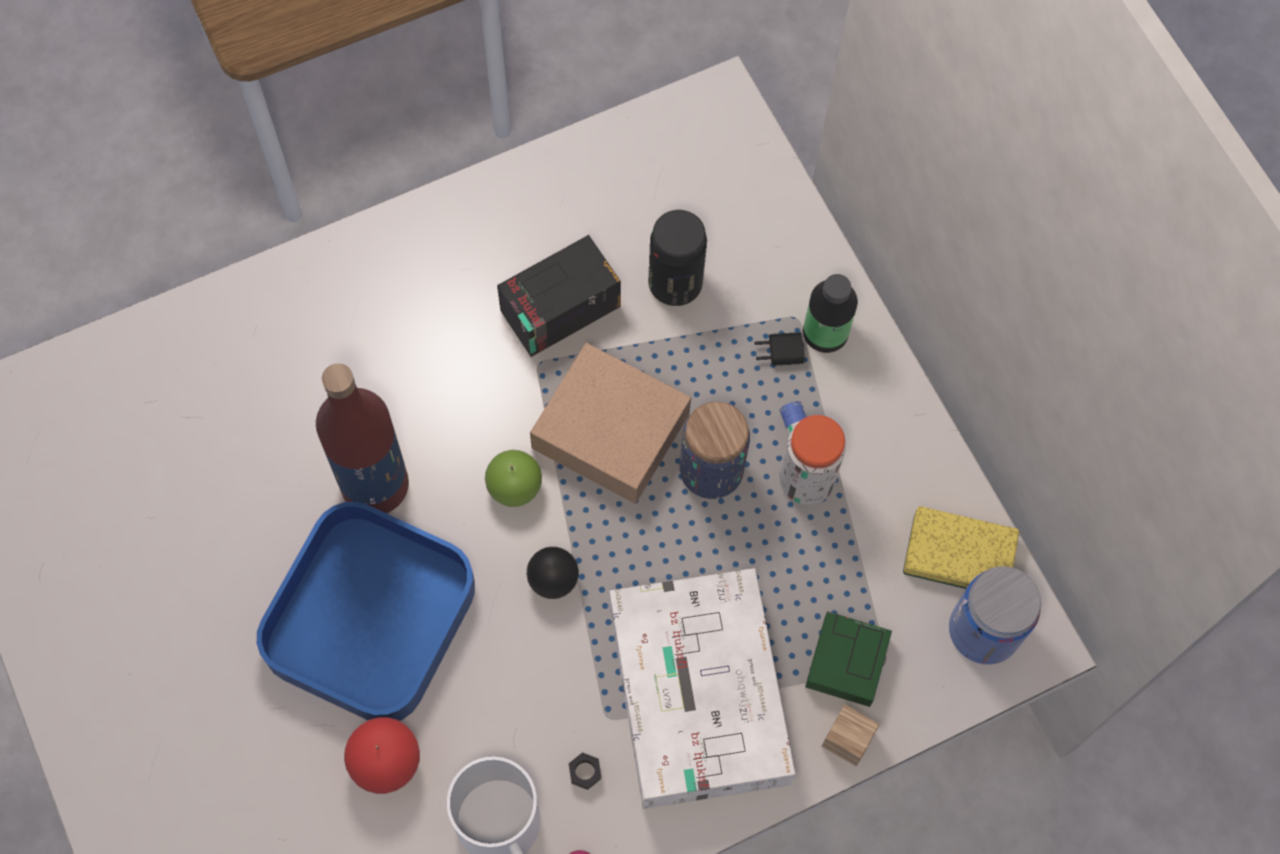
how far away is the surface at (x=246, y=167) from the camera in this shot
3.1 m
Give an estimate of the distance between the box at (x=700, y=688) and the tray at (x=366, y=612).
0.4 m
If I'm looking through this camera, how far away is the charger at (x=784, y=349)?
2.1 m
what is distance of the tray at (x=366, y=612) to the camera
2.0 m
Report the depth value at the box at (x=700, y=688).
1.9 m
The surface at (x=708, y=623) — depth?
1.9 m
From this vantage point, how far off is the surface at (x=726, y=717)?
1.9 m
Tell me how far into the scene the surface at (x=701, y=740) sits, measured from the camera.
1.9 m
